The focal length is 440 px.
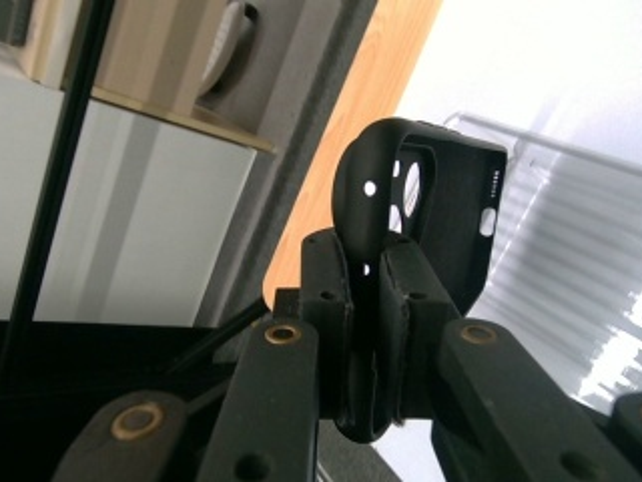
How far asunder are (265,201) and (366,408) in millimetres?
1458

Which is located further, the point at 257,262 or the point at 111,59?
the point at 257,262

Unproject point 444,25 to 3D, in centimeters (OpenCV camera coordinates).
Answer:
(9.4, -16.5, 33.2)

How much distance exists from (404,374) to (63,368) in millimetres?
1268

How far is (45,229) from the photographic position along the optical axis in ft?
2.943

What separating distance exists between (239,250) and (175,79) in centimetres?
61.1

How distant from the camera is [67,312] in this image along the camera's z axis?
1.311 metres

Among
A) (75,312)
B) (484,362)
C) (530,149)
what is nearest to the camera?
(484,362)

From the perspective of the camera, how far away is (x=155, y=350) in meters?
1.273

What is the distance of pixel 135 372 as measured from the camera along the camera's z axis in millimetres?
1226

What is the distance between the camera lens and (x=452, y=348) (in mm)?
68

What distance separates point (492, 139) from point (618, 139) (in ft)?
0.240

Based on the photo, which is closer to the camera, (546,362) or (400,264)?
(400,264)

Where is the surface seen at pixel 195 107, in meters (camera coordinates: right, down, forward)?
(-0.439, -0.467, 1.509)

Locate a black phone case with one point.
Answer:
(432, 215)

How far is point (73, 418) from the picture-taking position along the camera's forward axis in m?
1.086

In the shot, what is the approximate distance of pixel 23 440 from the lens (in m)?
0.999

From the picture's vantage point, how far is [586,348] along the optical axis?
0.239 metres
